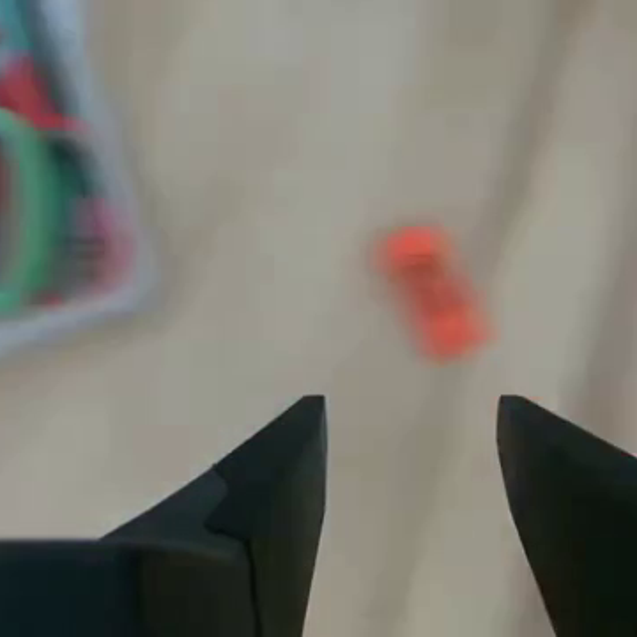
> Along the gripper's forward direction, how far do the fingertips have left to the orange eraser located at 416,253?
11.3 centimetres.
> Up or down, and how much, to bring the fingers in line with the orange eraser located at 416,253 in the wrist camera picture?
0.7 centimetres up.
> What's the sideways correction so the jaws line up with the orange eraser located at 416,253?
0.9 centimetres right.
